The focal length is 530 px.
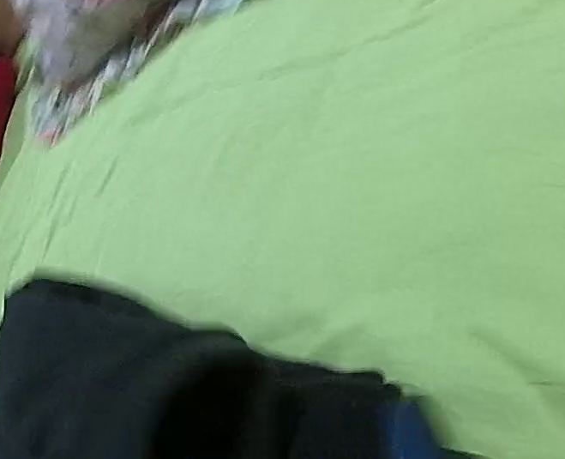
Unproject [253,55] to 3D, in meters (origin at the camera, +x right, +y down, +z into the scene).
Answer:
(-0.018, -0.113, 0.329)

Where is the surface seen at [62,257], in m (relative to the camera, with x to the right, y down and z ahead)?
(-0.179, 0.021, 0.404)

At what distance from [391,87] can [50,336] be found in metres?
0.208

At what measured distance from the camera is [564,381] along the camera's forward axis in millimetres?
138

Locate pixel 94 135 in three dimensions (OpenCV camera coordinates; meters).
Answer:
(-0.163, -0.084, 0.436)

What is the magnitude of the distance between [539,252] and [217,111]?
230 mm

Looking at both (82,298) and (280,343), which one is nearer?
(280,343)

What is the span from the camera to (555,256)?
157 mm

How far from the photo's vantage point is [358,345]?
20.0 centimetres

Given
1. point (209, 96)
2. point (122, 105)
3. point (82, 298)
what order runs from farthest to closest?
1. point (122, 105)
2. point (209, 96)
3. point (82, 298)

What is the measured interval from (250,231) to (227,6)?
0.187 metres

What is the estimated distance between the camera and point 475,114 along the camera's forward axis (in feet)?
0.664

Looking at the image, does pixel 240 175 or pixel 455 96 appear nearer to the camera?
pixel 455 96

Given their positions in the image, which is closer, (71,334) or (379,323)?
(379,323)

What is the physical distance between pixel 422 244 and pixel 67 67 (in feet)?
1.398

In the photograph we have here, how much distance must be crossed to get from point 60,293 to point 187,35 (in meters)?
0.221

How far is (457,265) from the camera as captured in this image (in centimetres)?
18.3

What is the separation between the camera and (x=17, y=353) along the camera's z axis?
0.252 metres

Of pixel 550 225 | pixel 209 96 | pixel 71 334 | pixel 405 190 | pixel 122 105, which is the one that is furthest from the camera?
pixel 122 105

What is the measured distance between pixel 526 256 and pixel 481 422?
5.7 centimetres

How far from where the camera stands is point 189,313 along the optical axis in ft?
0.908

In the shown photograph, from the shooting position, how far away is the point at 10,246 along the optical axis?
1.630 feet

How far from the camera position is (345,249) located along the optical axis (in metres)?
0.224
